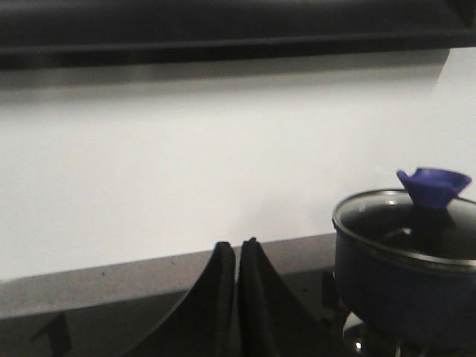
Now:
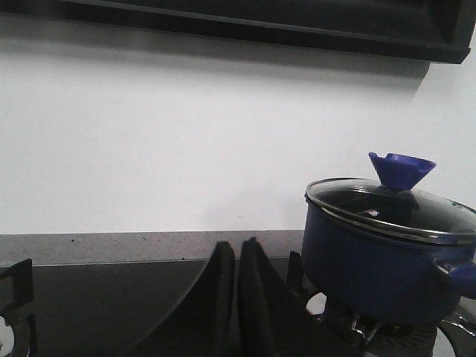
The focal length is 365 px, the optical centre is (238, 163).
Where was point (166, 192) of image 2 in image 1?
[189, 215]
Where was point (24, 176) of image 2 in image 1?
[48, 218]
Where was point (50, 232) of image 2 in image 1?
[82, 267]
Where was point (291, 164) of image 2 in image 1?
[312, 171]
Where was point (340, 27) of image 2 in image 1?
[349, 29]
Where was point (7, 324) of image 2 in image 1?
out of view
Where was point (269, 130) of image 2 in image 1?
[285, 140]
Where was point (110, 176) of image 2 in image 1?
[131, 207]
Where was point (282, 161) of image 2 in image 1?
[302, 169]
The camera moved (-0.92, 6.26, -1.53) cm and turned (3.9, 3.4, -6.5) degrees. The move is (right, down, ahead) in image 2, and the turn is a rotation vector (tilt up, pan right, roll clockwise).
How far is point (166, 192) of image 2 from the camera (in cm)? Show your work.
Match in image 1: (189, 215)
Lens distortion: small
With the camera's turn undone = (189, 215) rotated by (-3.9, -3.4, 6.5) degrees = (159, 234)
Parallax in y = 234 - 192 = 42 px
Pixels from centre = 234 - 163 = 71 px
Depth = (focal length * move down - pixels from centre * move ahead) / parallax = (365 * 6.26 - 71 * (-1.53)) / 42 = (2284.9 - (-108.63)) / 42 = 2393.53 / 42 = 57.0 cm
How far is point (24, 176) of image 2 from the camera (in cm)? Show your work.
Match in image 1: (48, 218)
Lens distortion: small
With the camera's turn undone = (48, 218) rotated by (-3.9, -3.4, 6.5) degrees = (11, 222)
Parallax in y = 222 - 176 = 46 px
Pixels from centre = 222 - 163 = 59 px
Depth = (focal length * move down - pixels from centre * move ahead) / parallax = (365 * 6.26 - 59 * (-1.53)) / 46 = (2284.9 - (-90.27)) / 46 = 2375.17 / 46 = 51.6 cm
